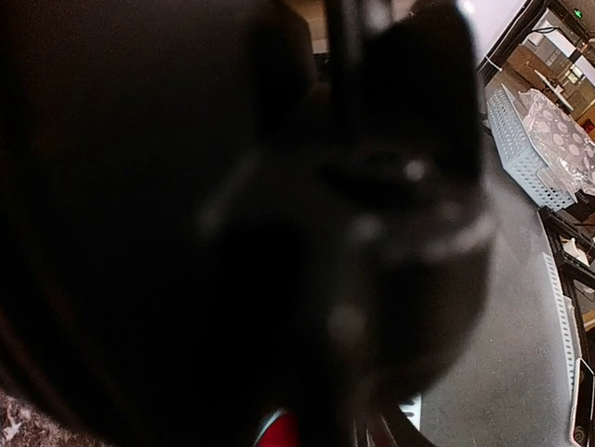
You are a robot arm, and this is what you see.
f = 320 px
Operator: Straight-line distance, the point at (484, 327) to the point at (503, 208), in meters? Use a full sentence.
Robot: The vector from the point at (484, 327) to the point at (503, 208) has a length of 0.262 meters.
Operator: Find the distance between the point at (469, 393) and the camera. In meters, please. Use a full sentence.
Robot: From the lens, the point at (469, 393) is about 0.269 meters away.
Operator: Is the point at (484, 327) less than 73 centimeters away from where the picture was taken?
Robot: Yep.
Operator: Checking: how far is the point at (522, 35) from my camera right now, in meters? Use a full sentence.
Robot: The point at (522, 35) lies at roughly 0.427 meters from the camera.
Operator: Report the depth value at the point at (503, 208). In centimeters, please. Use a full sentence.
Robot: The estimated depth of the point at (503, 208) from the camera is 47.9 centimeters.
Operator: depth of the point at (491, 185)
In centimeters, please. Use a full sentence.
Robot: The camera is separated from the point at (491, 185) by 50.3 centimeters.
